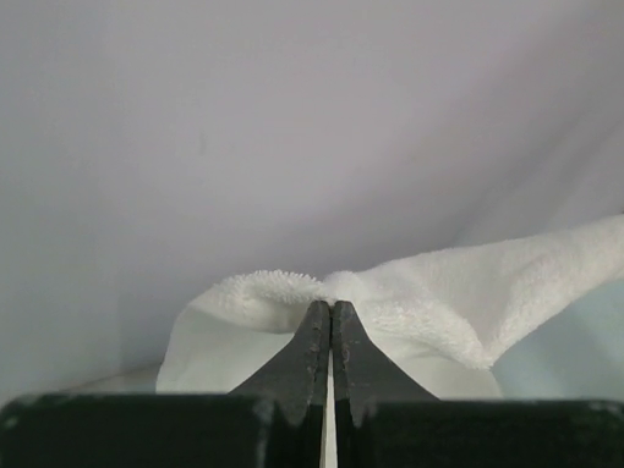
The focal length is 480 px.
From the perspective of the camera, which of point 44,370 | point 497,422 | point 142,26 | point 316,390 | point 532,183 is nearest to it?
point 497,422

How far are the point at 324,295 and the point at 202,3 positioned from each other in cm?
14.0

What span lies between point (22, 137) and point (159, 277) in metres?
0.149

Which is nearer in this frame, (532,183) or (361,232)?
(361,232)

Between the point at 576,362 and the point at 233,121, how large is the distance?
0.524 m

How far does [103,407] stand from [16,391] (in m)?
0.441

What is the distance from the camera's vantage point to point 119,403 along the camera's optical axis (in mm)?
34

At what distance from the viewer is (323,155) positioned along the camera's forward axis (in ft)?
1.055

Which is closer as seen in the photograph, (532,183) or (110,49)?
(110,49)

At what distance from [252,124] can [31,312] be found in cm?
19.9

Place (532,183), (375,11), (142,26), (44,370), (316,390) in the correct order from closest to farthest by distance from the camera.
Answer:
(316,390)
(142,26)
(375,11)
(44,370)
(532,183)

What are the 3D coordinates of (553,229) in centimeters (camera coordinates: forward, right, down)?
(64.7, 33.6, -0.8)

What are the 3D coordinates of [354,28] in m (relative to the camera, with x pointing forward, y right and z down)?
(0.251, 0.022, -0.107)

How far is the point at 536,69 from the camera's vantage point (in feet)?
1.121

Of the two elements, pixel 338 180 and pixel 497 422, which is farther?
pixel 338 180

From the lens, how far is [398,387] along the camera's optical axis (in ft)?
0.265

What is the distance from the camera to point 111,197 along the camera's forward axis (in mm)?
275

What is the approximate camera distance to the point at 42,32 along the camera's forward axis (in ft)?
0.639

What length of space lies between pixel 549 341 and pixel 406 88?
0.430m

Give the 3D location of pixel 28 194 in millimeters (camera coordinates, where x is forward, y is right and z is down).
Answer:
(251, -145, -20)

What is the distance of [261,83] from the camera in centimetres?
25.5

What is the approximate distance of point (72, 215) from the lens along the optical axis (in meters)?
0.274

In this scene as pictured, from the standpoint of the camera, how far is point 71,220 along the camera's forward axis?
27.7 centimetres
